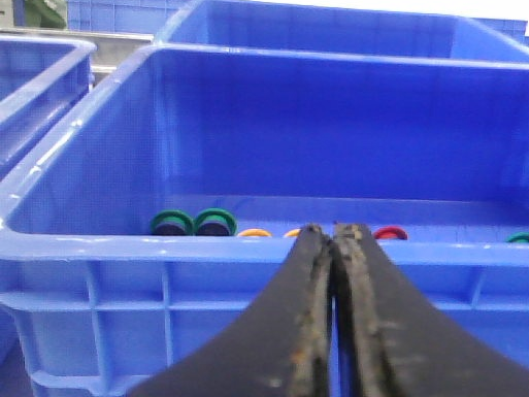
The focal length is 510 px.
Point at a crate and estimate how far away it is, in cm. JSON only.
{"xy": [213, 22], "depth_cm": 75.9}
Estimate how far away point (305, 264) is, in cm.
9.2
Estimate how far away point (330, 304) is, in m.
0.104
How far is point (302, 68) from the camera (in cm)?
49.1
